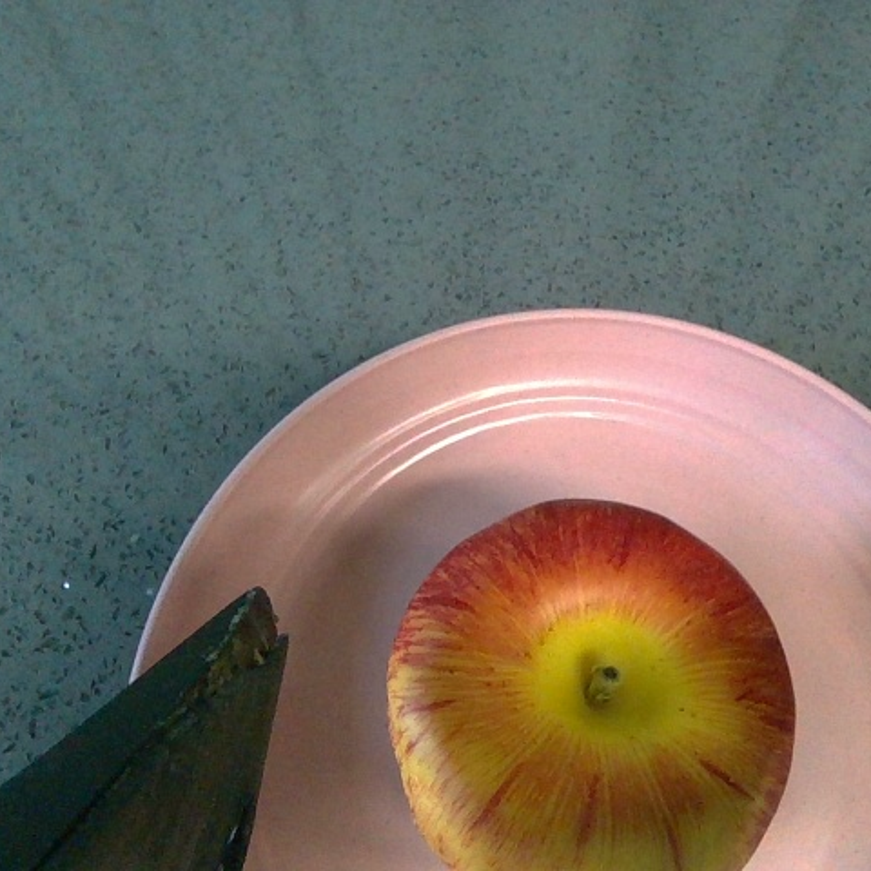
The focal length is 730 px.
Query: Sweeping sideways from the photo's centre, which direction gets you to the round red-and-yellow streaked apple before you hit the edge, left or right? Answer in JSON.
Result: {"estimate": "right"}
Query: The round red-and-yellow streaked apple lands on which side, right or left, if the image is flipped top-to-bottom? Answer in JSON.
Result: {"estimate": "right"}
